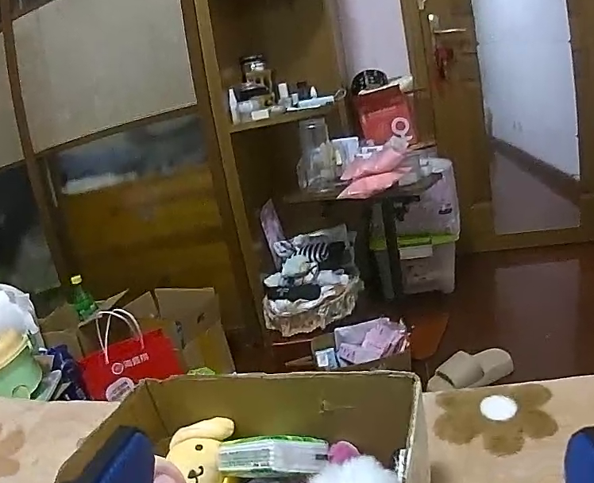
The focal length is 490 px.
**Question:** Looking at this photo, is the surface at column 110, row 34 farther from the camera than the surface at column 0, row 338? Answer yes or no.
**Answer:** yes

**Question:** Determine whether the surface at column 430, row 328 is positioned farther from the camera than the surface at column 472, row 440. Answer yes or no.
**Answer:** yes

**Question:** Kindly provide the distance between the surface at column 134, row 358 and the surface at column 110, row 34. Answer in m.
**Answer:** 0.95

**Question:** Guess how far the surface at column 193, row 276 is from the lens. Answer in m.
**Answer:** 1.59

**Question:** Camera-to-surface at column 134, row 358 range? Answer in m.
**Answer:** 1.07

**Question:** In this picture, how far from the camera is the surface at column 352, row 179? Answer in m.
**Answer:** 1.22

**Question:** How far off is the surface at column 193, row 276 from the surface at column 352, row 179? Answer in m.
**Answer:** 0.66

